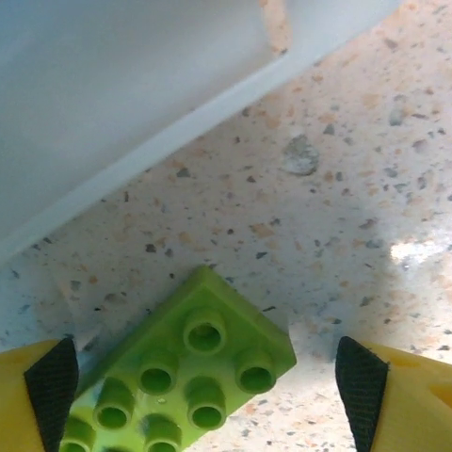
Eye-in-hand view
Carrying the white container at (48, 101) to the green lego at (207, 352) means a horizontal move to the right in the frame.
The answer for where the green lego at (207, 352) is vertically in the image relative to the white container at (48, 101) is down.
